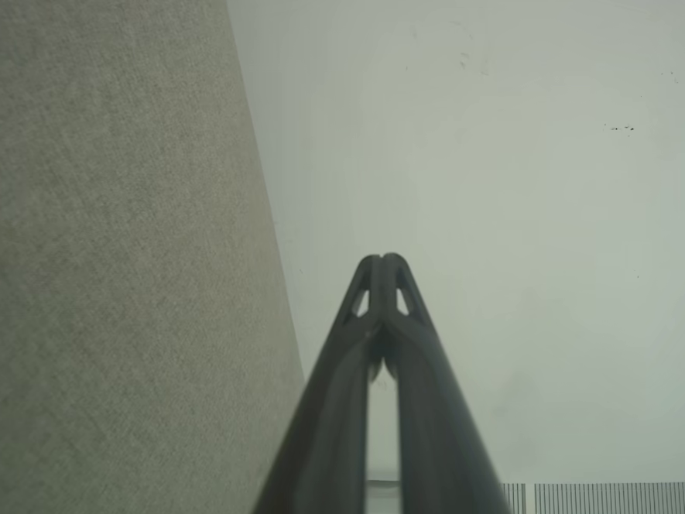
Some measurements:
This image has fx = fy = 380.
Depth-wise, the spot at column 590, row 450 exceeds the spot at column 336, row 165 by 0.26 m.
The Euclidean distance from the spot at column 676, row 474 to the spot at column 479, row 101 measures 1.05 m.
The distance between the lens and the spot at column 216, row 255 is 0.30 m.
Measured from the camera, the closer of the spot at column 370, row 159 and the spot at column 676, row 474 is the spot at column 370, row 159.
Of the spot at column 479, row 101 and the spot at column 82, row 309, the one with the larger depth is the spot at column 479, row 101.
